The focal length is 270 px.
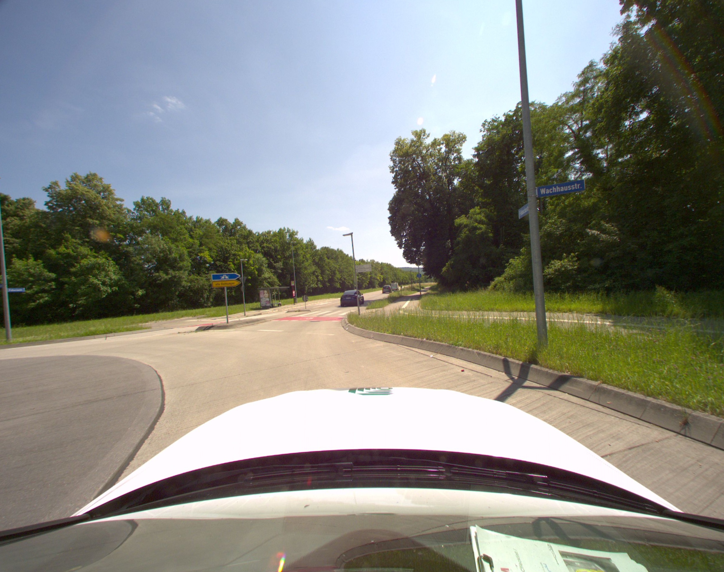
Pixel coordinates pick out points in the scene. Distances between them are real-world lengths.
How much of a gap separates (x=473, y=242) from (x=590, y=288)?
15380 mm

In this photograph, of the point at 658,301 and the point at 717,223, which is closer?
the point at 658,301

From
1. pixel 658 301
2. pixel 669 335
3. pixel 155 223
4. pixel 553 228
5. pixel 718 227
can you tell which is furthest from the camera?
pixel 155 223

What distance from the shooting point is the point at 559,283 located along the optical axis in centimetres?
1436

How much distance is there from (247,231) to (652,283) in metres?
54.2

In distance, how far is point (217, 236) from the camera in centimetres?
4454

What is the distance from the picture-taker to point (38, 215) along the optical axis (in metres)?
32.0

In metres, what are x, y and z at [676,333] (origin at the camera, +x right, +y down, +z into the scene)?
(5.31, 0.83, 4.65)

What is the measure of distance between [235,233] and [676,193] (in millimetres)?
53874

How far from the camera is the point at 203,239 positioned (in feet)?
135

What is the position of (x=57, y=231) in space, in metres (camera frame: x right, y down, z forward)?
(-35.83, -6.01, 31.34)

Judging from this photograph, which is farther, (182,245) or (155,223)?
(182,245)

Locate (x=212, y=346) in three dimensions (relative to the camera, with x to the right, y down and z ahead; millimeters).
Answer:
(-4923, 1942, 8621)

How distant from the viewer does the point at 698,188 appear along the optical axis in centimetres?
1014

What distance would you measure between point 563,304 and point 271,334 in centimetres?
1208

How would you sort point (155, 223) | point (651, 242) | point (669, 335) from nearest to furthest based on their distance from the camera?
point (669, 335) → point (651, 242) → point (155, 223)

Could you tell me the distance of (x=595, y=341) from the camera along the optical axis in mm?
5073

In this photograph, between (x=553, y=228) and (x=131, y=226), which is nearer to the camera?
(x=553, y=228)

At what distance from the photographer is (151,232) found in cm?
3671

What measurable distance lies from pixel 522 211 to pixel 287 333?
8.86 m

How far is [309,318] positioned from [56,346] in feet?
37.7

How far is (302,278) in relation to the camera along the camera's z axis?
57.4 m

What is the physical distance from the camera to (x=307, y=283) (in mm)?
64505
